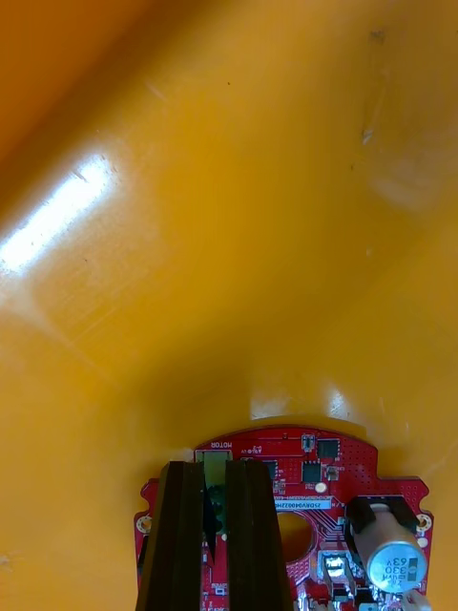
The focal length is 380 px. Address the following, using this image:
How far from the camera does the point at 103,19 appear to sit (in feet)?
0.238

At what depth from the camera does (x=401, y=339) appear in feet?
0.327

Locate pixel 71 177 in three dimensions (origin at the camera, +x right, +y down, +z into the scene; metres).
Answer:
(-0.032, -0.026, 0.081)

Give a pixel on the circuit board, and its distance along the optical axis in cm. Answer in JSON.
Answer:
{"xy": [314, 467], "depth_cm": 10.8}

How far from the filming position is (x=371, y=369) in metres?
0.102

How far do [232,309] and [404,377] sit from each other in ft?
0.173

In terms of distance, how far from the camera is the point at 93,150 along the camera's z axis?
0.080 metres

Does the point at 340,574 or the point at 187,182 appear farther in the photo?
the point at 340,574

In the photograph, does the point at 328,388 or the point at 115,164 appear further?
the point at 328,388

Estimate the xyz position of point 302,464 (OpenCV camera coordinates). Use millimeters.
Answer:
(24, 49, 108)

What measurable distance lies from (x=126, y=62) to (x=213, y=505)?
4.30 inches

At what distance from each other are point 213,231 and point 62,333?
0.045m

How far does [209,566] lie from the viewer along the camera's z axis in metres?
0.110

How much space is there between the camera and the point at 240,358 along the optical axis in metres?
0.098

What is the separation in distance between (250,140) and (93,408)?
0.078 m

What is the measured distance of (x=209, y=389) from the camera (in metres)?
0.101

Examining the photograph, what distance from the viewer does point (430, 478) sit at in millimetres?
116
